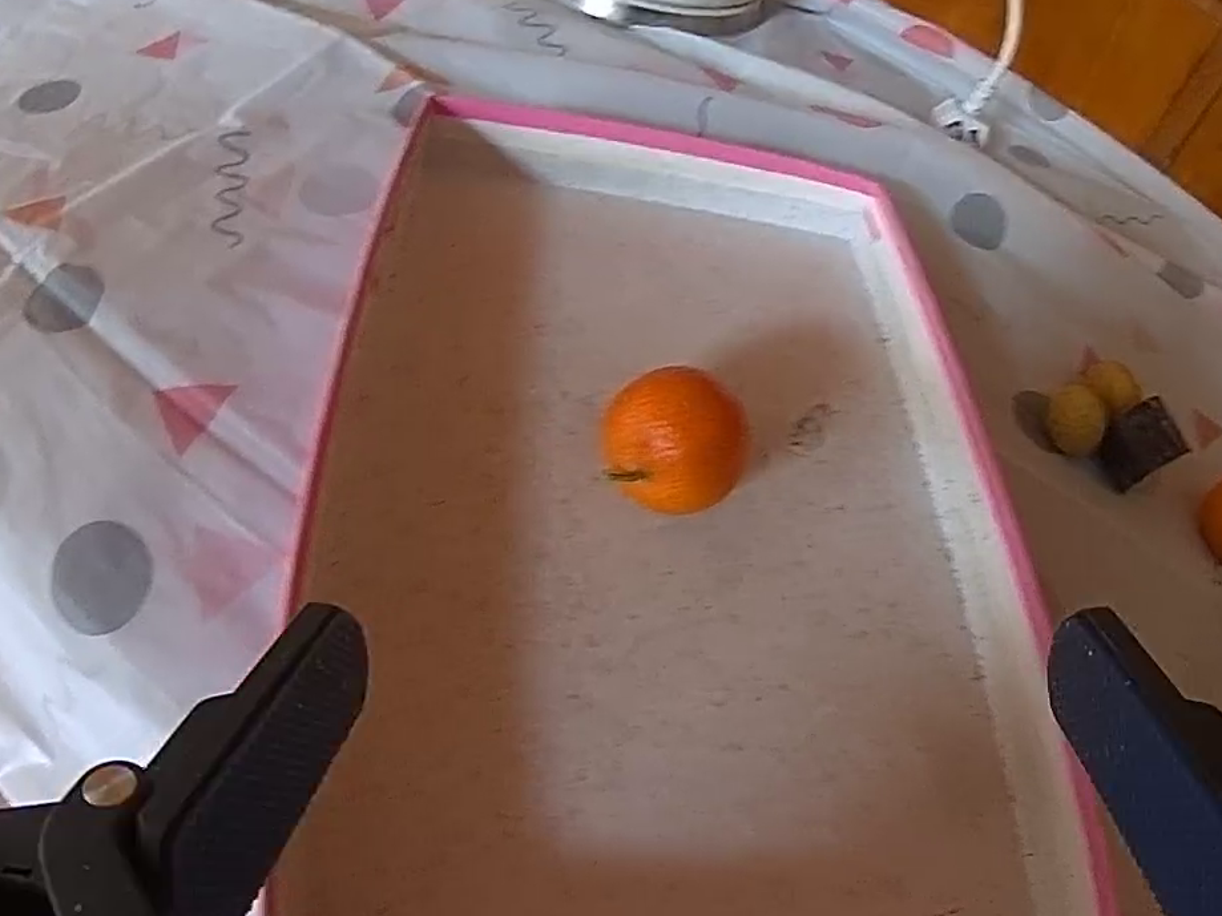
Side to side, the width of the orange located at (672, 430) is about four centimetres.
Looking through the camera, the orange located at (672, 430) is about twenty centimetres away.
